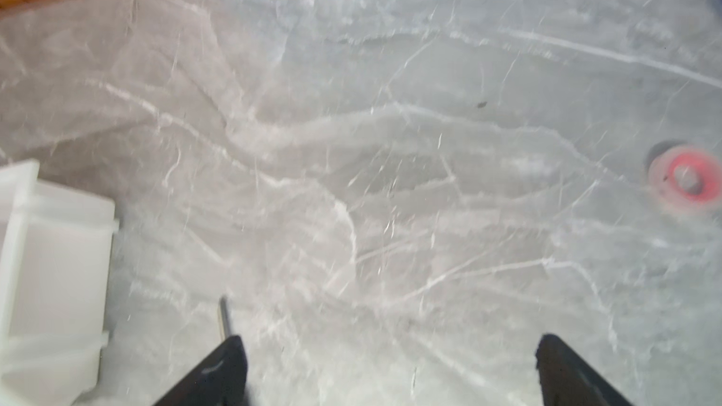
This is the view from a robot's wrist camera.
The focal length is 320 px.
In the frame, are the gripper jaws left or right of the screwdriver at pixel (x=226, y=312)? right
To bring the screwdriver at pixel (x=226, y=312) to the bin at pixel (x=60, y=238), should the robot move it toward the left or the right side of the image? left
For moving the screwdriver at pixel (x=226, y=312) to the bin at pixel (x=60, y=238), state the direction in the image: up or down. up
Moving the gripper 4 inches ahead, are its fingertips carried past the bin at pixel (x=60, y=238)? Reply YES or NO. NO
